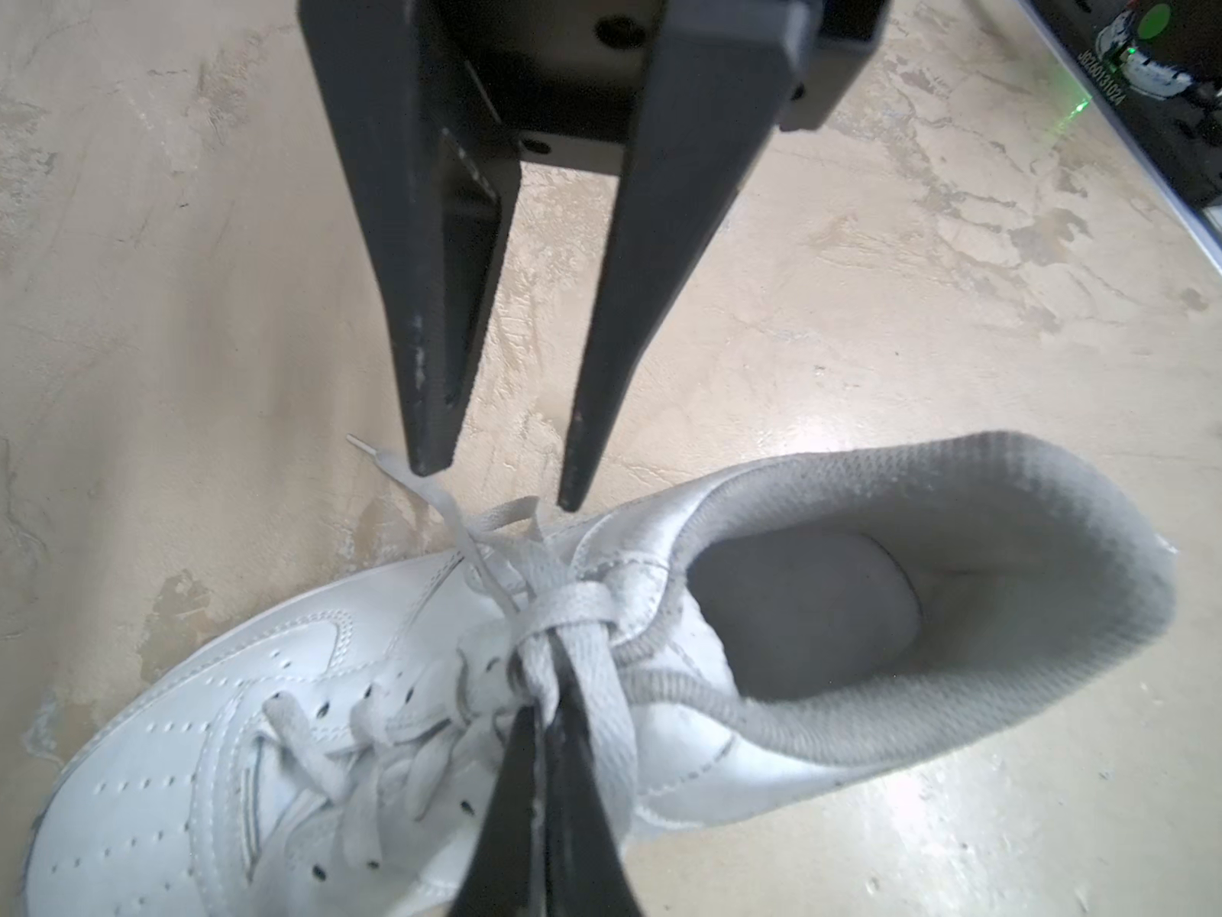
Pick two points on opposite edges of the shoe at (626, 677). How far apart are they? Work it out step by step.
True size ≈ 23.8 cm
Endpoints: (146, 693), (1118, 661)
Apparent size = √((1118 − 146)² + (693 − 661)²) = 973 px
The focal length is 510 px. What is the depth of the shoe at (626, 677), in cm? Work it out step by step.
Depth = focal length × true size ÷ apparent size = 510 × 23.8 ÷ 973 = 12.5 cm
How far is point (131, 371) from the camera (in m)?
0.25
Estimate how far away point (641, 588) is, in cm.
10.8
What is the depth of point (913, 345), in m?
0.25
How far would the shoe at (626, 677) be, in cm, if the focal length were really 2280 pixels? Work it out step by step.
Depth = focal length × true size ÷ apparent size = 2280 × 23.8 ÷ 973 = 55.8 cm
